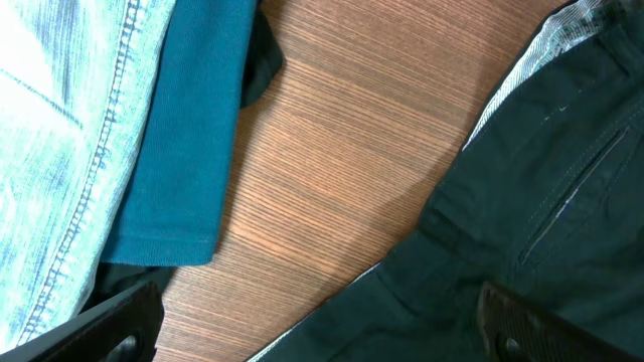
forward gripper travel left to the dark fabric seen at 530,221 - 148 mm
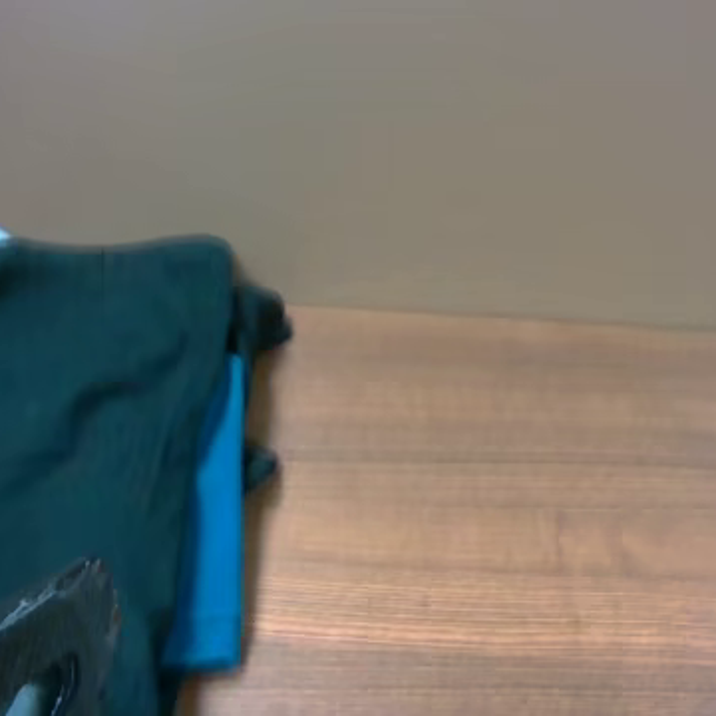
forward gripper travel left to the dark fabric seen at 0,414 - 218 mm
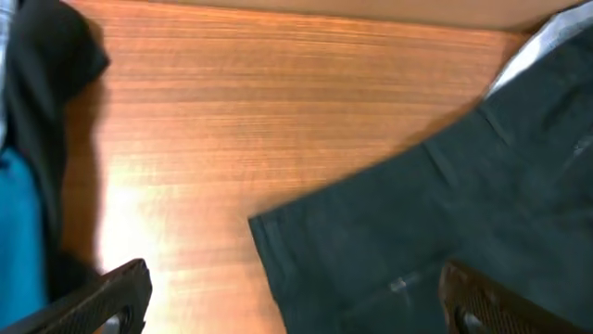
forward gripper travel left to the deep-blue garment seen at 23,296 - 57 mm
